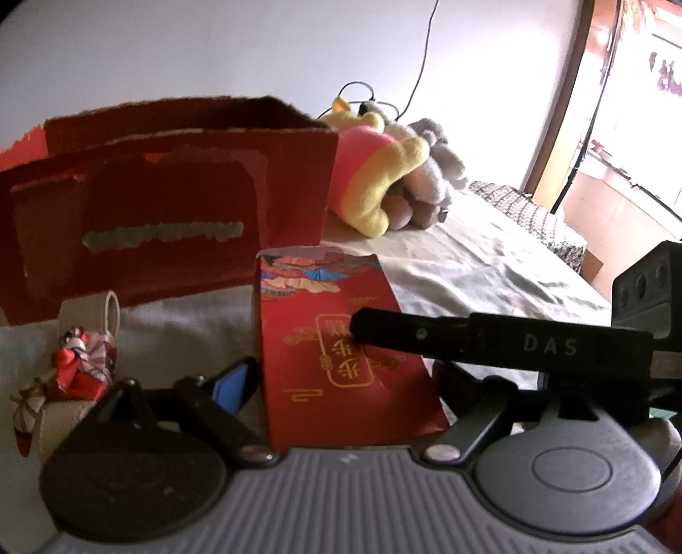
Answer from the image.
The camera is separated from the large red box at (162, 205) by 17.5 centimeters.
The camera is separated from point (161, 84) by 50.2 centimeters.
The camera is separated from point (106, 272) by 17.8 centimeters.
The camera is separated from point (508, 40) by 74.7 centimeters.
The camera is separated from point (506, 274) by 34.4 centimeters.
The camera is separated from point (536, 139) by 110.4 centimeters.
